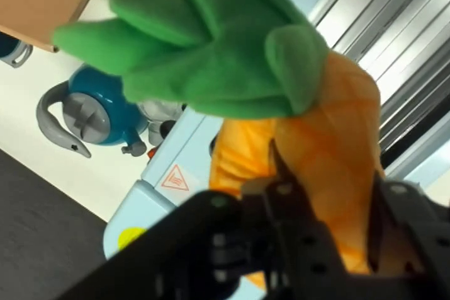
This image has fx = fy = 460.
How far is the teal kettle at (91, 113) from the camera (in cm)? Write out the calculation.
Actual span ≈ 13.0 cm
Endpoints: (44, 95), (141, 132)
Apparent span = sqrt((141 - 44)^2 + (132 - 95)^2) = 104 px
Depth = focal length * actual span / apparent span = 460 * 13.0 / 104 = 57.5 cm
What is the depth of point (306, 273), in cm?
8.8
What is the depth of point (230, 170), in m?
0.164
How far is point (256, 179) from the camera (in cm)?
14.9
